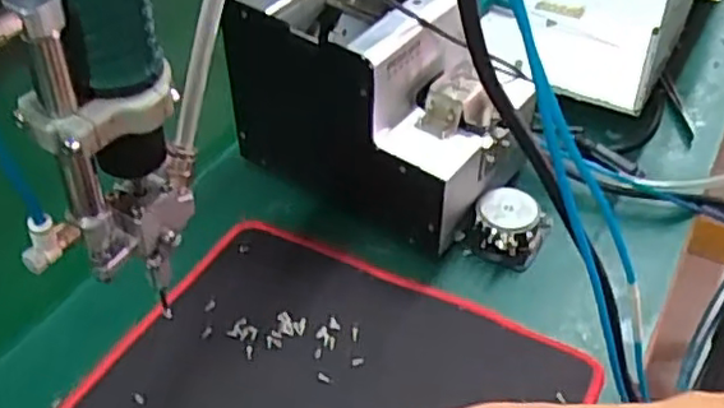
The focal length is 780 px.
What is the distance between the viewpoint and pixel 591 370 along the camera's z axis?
46.7 cm

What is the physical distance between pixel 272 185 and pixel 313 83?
12.1 centimetres

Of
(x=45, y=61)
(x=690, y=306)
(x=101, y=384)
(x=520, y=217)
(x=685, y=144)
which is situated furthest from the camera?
(x=690, y=306)

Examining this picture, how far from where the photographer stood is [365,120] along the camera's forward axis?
0.490m

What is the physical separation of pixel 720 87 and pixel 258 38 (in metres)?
0.419

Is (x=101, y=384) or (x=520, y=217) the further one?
(x=520, y=217)

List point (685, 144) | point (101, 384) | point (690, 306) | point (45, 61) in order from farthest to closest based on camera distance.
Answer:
1. point (690, 306)
2. point (685, 144)
3. point (101, 384)
4. point (45, 61)

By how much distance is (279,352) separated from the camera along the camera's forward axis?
1.586ft

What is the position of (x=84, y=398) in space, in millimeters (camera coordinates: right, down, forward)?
(-159, 111, 451)

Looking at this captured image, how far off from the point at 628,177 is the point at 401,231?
172 mm

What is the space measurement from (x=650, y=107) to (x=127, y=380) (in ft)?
1.427

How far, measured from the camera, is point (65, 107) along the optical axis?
0.269 meters

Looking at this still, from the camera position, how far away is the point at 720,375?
0.937 meters

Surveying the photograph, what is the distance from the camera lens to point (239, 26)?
50.4 cm

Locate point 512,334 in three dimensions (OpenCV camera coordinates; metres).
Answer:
(0.093, 0.081, 0.485)

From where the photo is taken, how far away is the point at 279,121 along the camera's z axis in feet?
1.792

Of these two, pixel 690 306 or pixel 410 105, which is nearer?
pixel 410 105

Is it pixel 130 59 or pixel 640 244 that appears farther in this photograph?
pixel 640 244

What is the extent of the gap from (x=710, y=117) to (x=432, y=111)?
0.897 feet

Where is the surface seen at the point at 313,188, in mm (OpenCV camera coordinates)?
(-35, -12, 566)

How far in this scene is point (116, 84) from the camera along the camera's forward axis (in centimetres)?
27.3

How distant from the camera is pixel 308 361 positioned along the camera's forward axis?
47.6 cm

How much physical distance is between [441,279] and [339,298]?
0.073m
